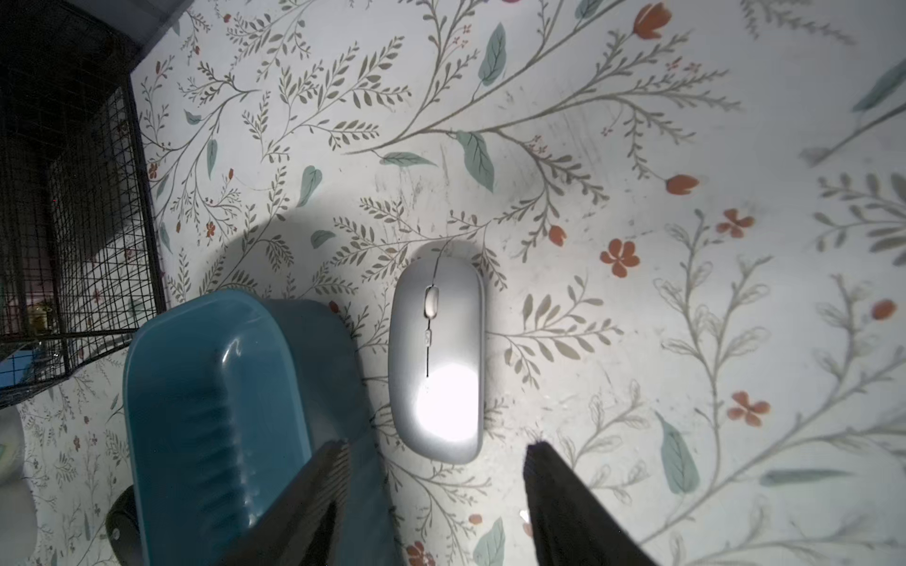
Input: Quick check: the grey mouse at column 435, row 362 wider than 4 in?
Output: No.
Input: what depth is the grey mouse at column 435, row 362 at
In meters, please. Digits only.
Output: 0.173
